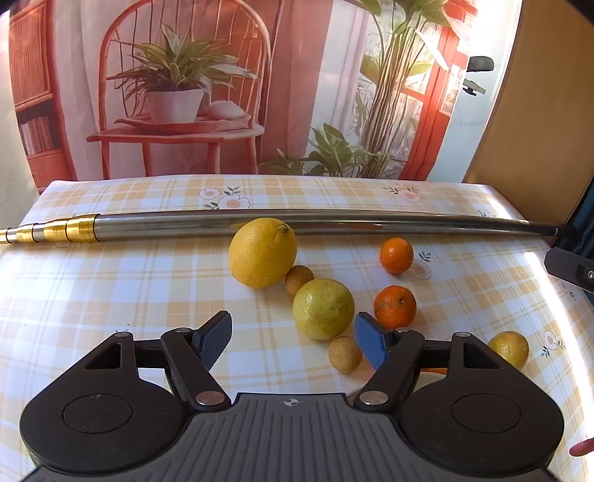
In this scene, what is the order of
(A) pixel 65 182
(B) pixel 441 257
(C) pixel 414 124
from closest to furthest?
(B) pixel 441 257 < (A) pixel 65 182 < (C) pixel 414 124

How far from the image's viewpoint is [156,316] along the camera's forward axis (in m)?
0.21

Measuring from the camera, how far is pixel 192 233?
0.880 ft

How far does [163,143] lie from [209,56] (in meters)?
0.24

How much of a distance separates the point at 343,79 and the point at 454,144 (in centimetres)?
63.4

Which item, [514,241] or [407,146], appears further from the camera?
[407,146]

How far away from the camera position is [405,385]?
0.216 ft

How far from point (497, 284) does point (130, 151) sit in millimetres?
808

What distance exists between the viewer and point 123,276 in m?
0.23

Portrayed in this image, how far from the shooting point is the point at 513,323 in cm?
24.2

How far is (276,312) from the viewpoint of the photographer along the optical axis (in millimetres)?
228

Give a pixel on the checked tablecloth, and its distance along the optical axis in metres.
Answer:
[129, 281], 0.225 metres

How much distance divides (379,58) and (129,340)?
694 mm

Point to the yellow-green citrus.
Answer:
[323,308]

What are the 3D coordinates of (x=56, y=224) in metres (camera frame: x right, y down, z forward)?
(-0.265, -0.030, 0.229)

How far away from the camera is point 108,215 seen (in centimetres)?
24.4

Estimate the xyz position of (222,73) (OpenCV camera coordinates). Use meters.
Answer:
(-0.151, -0.390, 0.509)

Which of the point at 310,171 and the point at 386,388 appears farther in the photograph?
the point at 310,171

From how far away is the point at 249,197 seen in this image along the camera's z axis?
1.130ft

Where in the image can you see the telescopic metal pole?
(297, 220)
